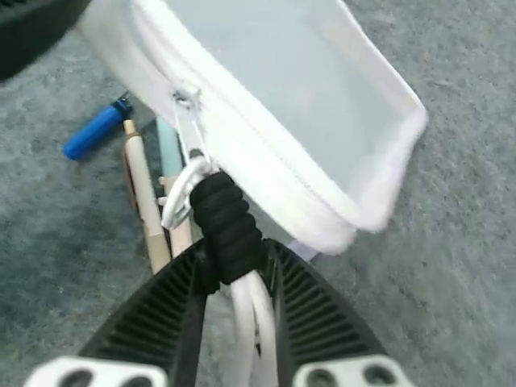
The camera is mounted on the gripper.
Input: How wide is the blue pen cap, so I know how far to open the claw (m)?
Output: 0.012 meters
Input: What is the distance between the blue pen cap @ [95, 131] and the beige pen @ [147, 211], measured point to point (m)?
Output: 0.063 meters
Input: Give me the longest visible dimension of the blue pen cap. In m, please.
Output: 0.050 meters
